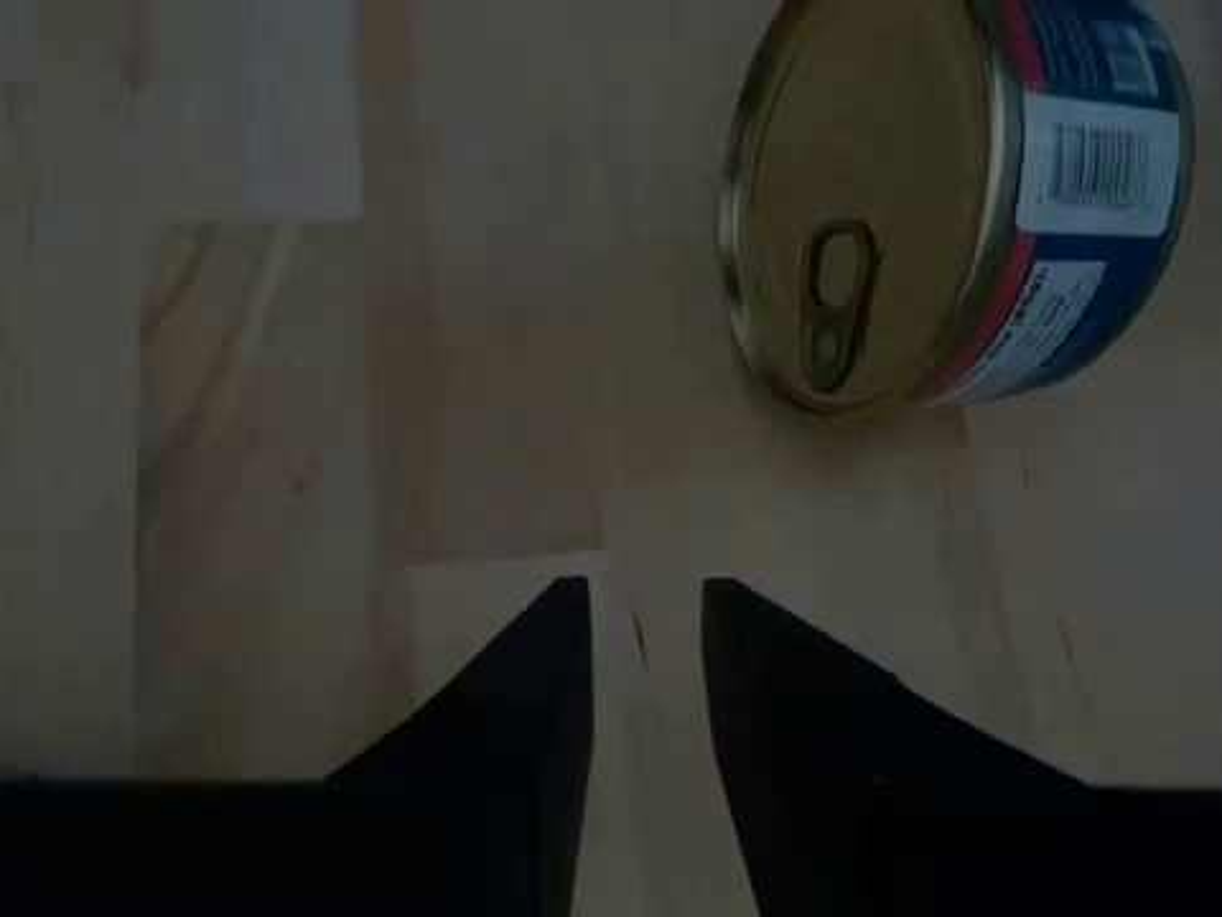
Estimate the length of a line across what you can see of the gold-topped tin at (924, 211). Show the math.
True size ≈ 8.9 cm
Endpoints: (719, 211), (1185, 211)
Size in pixels = 1185 - 719 = 466 px
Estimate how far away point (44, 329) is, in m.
0.167
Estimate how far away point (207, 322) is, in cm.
17.4
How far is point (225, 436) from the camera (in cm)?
16.8
